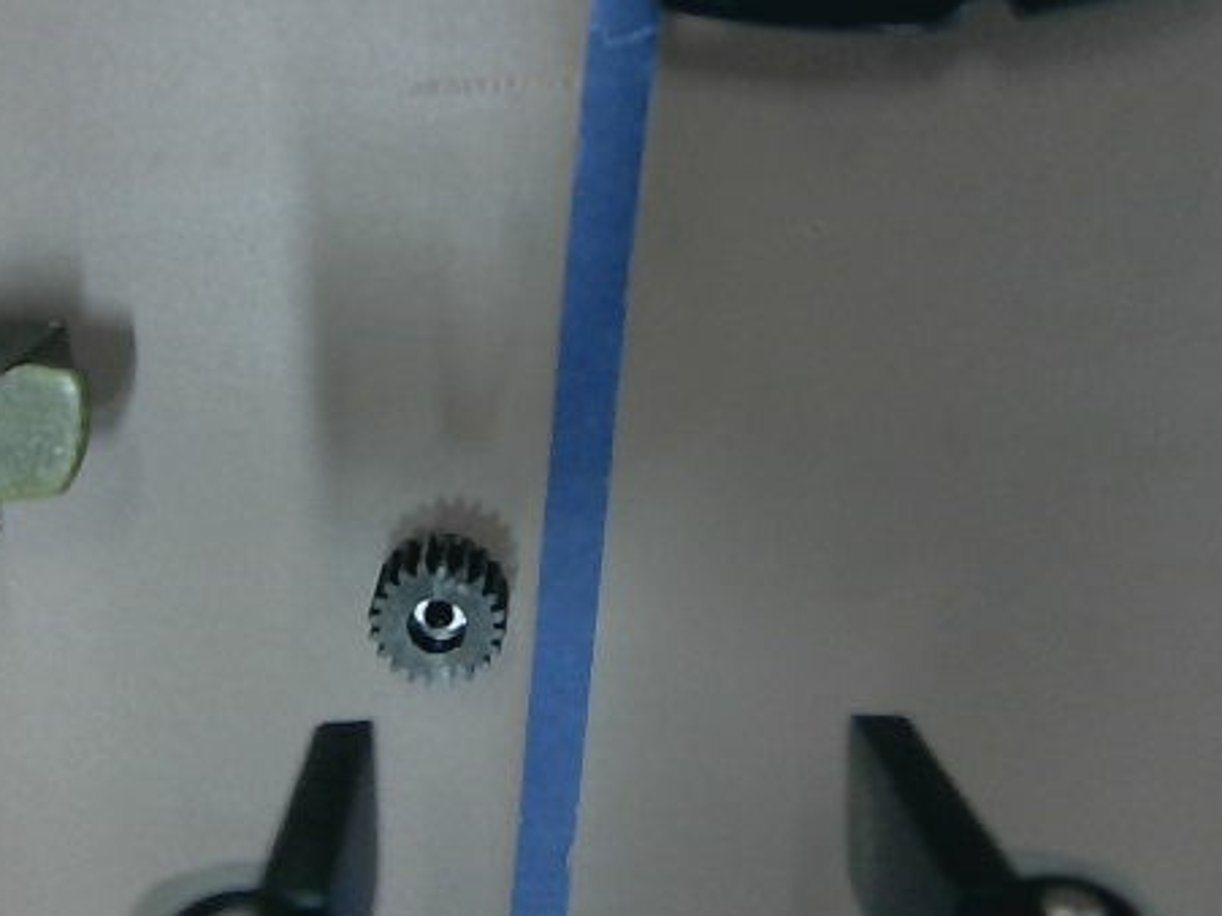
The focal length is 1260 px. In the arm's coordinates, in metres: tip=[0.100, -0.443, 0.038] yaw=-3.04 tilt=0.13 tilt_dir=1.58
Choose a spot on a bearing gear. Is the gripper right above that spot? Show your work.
Bearing gear: at (440, 602)
Where the gripper would land: (591, 606)
Gap right in the picture ≈ -0.025 m
Gap up in the picture ≈ 0.005 m
Picture right, in the arm's axes = (cos(yaw), sin(yaw)) = (cos(-3.04), sin(-3.04)) = (-0.995, -0.101)
Picture up, in the arm's axes = (-sin(yaw), cos(yaw)) = (0.101, -0.995)
Move = gap right × picture right + gap up × picture up = -0.025 × (-0.995, -0.101) + 0.005 × (0.101, -0.995) = (0.025, -0.002) m
Goal = tip + move = (0.100, -0.443) + (0.025, -0.002) = (0.125, -0.445) m
Length of the move = √(0.025² + (-0.002)²) = 0.025 m
Lined up (within 0.02 m)? 0.025 ≥ 0.02, so no
